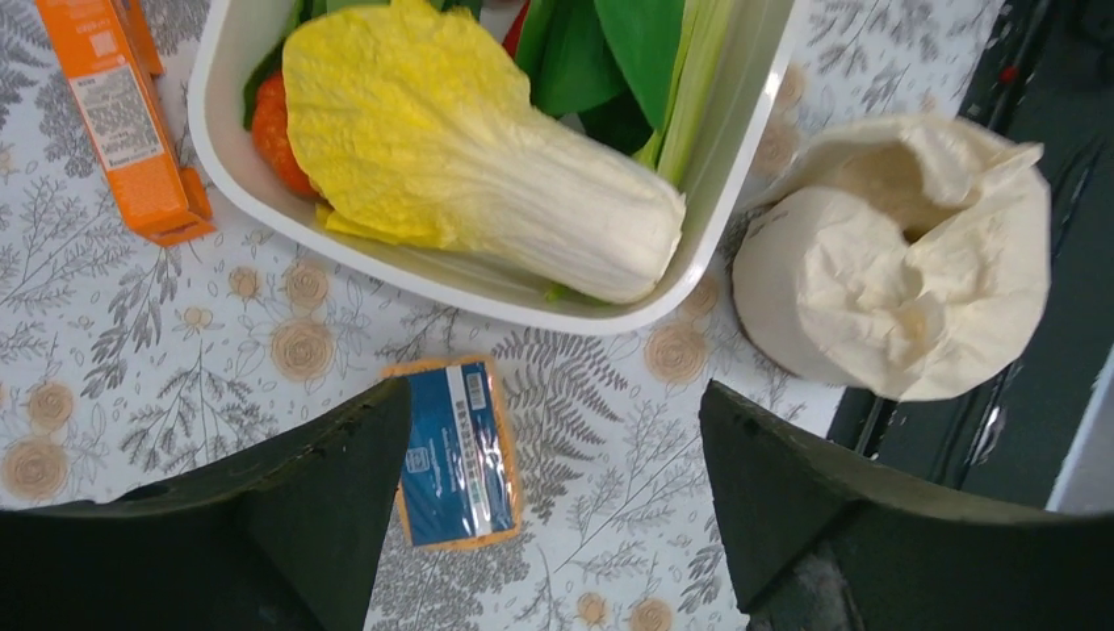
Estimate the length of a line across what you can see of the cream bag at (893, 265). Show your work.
Physical size ≈ 11.4 cm
Opposite edges: (864, 386), (929, 117)
Apparent size = √((929 - 864)² + (386 - 117)²) = 277 px
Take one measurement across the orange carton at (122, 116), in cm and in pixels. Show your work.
Physical size ≈ 4.3 cm
Opposite edges: (86, 130), (159, 103)
Apparent size = √((159 - 86)² + (130 - 103)²) = 78 px
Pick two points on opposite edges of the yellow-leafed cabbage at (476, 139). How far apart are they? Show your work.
Physical size ≈ 19.1 cm
Opposite edges: (287, 91), (675, 191)
Apparent size = √((675 - 287)² + (191 - 91)²) = 401 px
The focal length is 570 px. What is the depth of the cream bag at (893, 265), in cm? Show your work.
Distance from the camera = focal length · physical size / apparent size = 570 · 11.4 / 277 = 23.5 cm
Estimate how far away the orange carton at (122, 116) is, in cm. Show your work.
Distance from the camera = focal length · physical size / apparent size = 570 · 4.3 / 78 = 31.4 cm
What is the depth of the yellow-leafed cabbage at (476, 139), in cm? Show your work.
Distance from the camera = focal length · physical size / apparent size = 570 · 19.1 / 401 = 27.1 cm
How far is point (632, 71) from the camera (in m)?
0.263
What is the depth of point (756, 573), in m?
0.107
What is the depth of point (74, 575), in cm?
5.1
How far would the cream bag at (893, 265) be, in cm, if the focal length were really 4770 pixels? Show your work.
Distance from the camera = focal length · physical size / apparent size = 4770 · 11.4 / 277 = 196.3 cm
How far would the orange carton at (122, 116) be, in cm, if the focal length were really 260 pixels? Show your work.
Distance from the camera = focal length · physical size / apparent size = 260 · 4.3 / 78 = 14.3 cm
